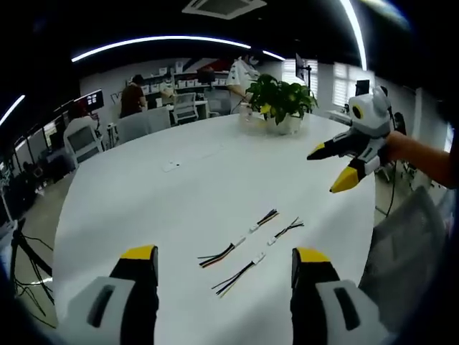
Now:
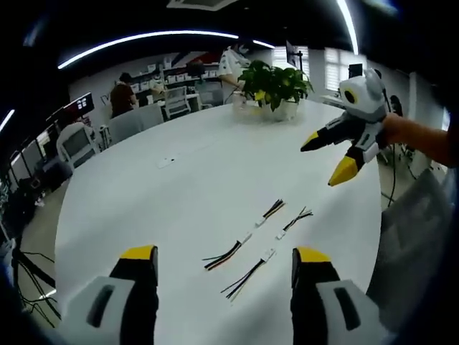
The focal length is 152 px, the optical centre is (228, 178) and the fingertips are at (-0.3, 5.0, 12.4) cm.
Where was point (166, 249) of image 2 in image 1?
[165, 247]
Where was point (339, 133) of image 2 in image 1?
[344, 146]
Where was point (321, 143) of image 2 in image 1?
[327, 154]
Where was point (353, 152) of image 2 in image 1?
[356, 163]
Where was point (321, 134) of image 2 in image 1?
[327, 146]
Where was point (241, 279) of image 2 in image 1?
[231, 278]
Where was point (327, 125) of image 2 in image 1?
[334, 138]
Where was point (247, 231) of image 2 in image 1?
[241, 235]
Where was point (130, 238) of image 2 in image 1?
[130, 236]
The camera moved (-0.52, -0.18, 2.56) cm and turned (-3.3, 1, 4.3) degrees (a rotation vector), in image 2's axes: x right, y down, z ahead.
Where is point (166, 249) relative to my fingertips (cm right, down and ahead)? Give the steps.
Match in image 1: (165, 247)
Lens distortion: too large to triangulate
Estimated depth: about 22.5 cm
Right of the camera: about -10.7 cm
Down from the camera: about 12.2 cm
Offset = (right, down, depth) - fingertips = (-10.7, 12.2, 22.5) - (-0.3, 5.0, 12.4) = (-10.4, 7.2, 10.1) cm
Between the fingers? no
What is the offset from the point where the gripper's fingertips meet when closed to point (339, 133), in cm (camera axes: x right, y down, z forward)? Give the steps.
Match in image 1: (344, 146)
Lens distortion: too large to triangulate
Estimated depth: about 21.2 cm
Right of the camera: about 20.2 cm
Down from the camera: about -8.1 cm
Offset = (right, down, depth) - fingertips = (20.2, -8.1, 21.2) - (-0.3, 5.0, 12.4) = (20.5, -13.1, 8.8) cm
Between the fingers? no
